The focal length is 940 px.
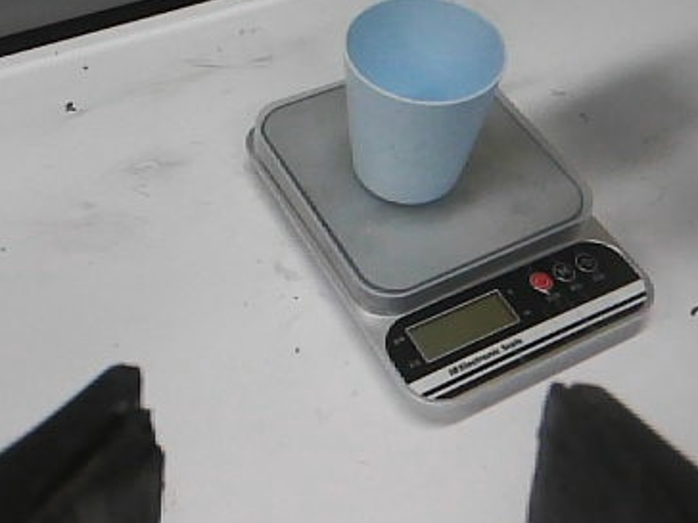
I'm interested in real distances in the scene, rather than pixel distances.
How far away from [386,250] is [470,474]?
11.2 centimetres

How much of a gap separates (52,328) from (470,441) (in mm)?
207

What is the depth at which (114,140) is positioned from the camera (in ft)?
1.777

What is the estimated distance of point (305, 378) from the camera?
45.2 cm

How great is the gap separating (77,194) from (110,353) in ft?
0.348

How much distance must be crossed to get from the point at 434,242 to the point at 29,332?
20.0 centimetres

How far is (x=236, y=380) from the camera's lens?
1.475 feet

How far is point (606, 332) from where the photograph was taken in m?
0.459

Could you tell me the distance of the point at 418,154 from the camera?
1.422 feet

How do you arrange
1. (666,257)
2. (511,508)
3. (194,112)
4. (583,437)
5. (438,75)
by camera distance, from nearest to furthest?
(583,437) → (511,508) → (438,75) → (666,257) → (194,112)

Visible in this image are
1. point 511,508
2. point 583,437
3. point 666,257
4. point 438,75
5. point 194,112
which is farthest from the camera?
point 194,112

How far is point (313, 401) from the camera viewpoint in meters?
0.445

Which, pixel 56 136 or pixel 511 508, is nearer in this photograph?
pixel 511 508

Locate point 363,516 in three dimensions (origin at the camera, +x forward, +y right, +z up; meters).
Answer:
(0.411, 0.006, -0.110)

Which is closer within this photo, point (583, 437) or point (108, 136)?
point (583, 437)

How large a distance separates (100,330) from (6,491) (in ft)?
1.276

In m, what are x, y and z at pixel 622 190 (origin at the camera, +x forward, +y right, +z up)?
(0.542, 0.158, 0.041)

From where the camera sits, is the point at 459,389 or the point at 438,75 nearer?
the point at 459,389

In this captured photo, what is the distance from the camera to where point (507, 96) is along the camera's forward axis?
1.918 feet

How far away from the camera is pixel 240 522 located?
40.7 centimetres

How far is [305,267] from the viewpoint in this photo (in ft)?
1.619

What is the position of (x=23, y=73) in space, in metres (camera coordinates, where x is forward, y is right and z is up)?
(0.570, -0.196, 0.114)

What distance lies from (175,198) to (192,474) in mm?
163
